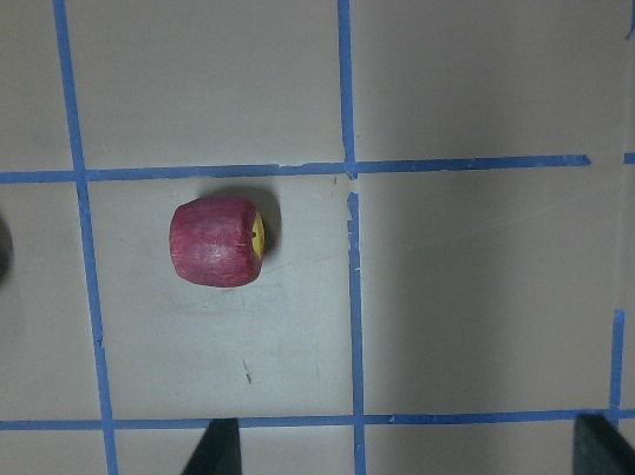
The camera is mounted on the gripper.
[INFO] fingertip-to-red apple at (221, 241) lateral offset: left by 122 millimetres
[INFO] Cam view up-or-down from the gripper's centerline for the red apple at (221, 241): up
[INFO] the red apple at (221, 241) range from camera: 423 millimetres
